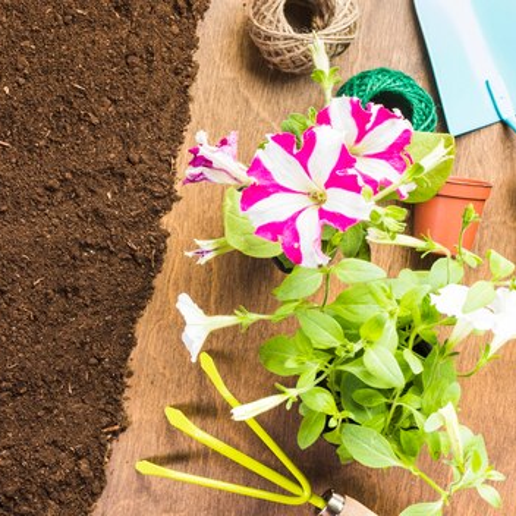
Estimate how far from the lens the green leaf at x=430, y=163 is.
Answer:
73.5cm
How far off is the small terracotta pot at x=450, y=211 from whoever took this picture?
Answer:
83.0cm
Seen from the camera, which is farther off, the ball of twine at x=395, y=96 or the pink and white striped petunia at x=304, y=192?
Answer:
the ball of twine
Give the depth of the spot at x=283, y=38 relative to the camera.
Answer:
83.3cm
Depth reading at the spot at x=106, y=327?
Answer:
87.1cm
